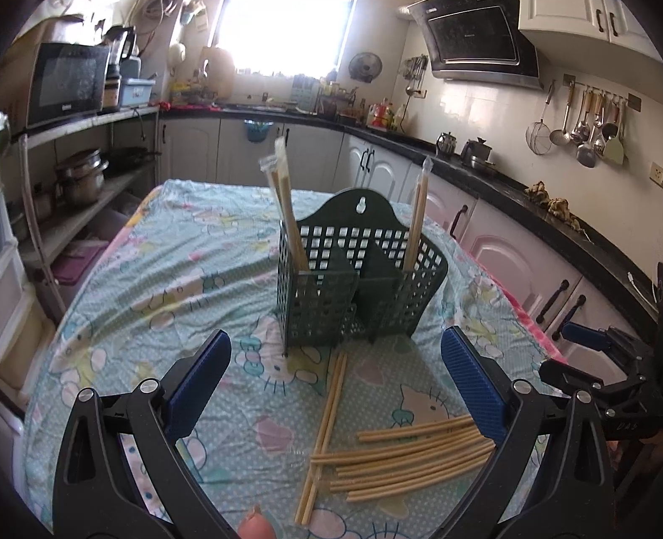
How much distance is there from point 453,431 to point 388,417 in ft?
0.249

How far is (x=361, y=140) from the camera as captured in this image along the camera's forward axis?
1348mm

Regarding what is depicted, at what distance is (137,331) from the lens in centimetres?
23.0

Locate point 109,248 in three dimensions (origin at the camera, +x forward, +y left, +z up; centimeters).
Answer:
(32.6, 38.4, 3.3)

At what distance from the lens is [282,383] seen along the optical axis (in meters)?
0.237

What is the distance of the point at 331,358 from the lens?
0.274 m

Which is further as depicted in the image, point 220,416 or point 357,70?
point 357,70

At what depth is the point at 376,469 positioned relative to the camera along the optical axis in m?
0.172

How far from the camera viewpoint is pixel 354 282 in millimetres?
237

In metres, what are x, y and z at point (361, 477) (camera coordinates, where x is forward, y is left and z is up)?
(0.166, -0.025, -0.176)

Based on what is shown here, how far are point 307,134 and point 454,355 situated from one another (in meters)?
1.690

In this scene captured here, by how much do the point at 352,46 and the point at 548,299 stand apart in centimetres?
228.2

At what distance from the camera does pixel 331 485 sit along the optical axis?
0.516ft

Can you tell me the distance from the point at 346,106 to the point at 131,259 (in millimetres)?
2055

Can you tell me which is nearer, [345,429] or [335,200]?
[345,429]

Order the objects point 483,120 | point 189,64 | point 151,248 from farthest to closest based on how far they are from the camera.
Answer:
point 189,64, point 483,120, point 151,248

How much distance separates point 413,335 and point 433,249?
119 mm

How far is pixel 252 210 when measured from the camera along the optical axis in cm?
53.1

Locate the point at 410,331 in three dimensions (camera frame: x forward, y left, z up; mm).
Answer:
(323, -103, -82)

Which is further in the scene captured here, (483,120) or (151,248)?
(483,120)

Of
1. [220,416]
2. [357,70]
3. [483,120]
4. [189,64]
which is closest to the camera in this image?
[220,416]

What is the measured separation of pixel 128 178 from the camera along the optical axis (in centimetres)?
95.1

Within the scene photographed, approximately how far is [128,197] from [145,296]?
1214mm
